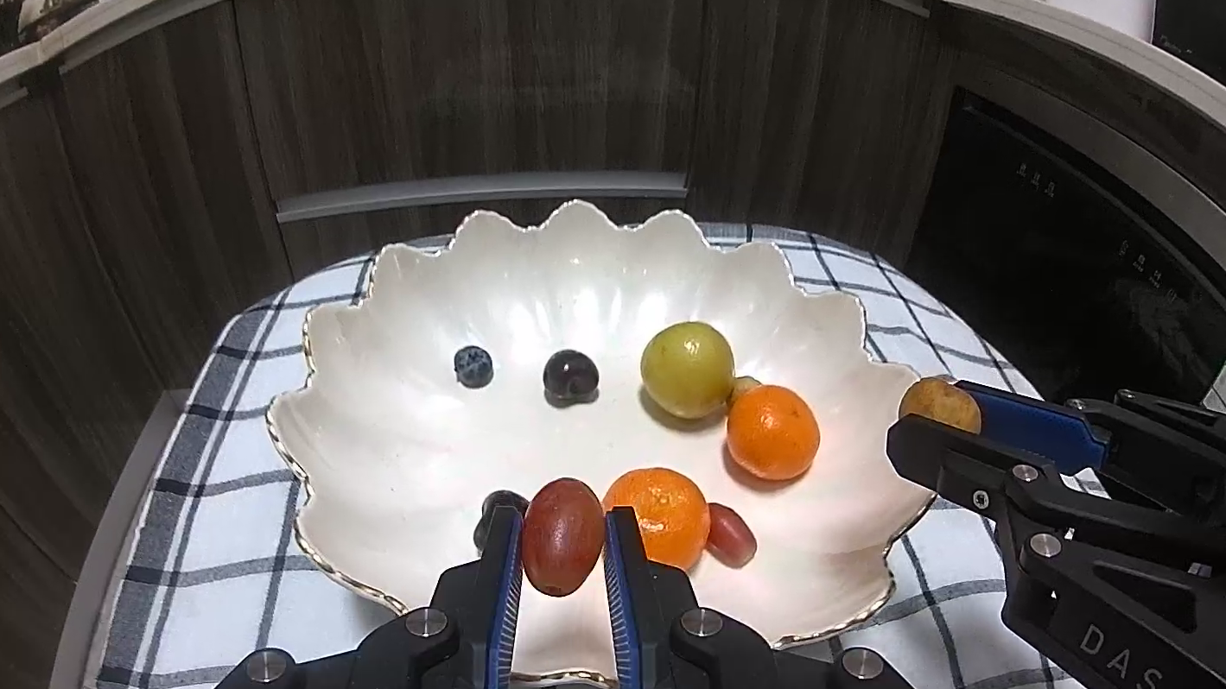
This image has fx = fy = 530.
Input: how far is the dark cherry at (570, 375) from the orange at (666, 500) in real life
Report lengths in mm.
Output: 97
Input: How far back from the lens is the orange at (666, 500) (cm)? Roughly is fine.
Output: 20
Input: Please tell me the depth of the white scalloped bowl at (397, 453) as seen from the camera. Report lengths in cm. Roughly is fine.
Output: 24
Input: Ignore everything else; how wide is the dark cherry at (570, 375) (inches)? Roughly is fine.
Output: 1
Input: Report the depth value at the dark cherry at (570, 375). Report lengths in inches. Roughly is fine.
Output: 11
